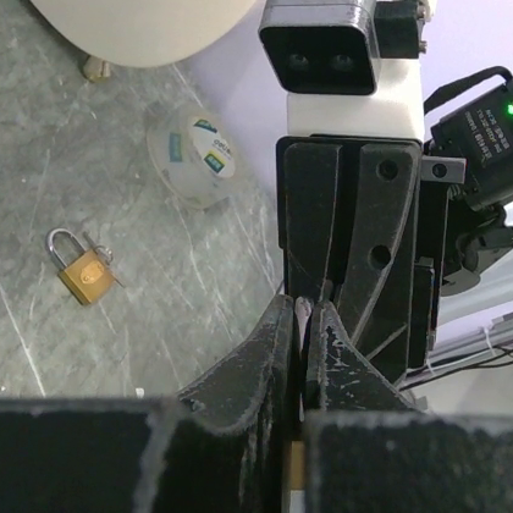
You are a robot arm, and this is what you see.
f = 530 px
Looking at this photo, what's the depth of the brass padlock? about 38.8 cm
